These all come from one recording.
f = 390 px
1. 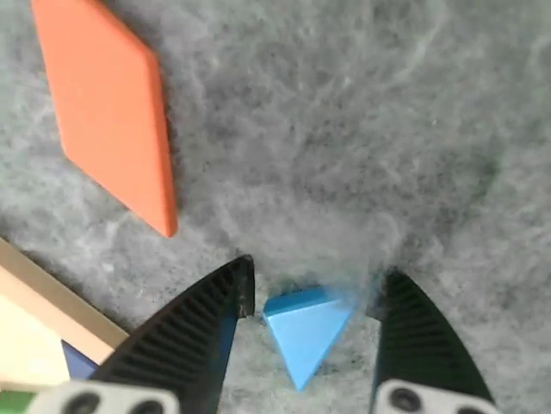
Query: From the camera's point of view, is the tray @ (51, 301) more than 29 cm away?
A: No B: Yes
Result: A
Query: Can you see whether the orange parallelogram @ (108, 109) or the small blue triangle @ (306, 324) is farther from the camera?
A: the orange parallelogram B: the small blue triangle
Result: B
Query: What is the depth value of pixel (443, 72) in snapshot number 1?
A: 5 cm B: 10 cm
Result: B
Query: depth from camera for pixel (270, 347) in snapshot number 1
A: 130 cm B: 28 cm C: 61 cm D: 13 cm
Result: D
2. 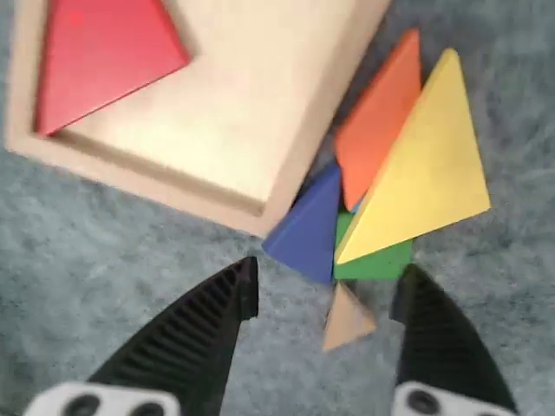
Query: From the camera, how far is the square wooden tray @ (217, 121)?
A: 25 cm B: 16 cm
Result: B
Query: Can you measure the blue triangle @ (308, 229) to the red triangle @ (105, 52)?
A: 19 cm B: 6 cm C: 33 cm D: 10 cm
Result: D
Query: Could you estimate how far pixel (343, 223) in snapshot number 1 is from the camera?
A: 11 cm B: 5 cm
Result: A
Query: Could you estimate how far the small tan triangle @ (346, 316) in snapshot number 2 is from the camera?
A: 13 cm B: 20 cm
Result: B
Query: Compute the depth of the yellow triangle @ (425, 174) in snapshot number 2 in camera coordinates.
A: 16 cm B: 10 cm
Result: A
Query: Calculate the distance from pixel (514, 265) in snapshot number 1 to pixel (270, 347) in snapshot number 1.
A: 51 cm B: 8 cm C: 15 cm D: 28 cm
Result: B
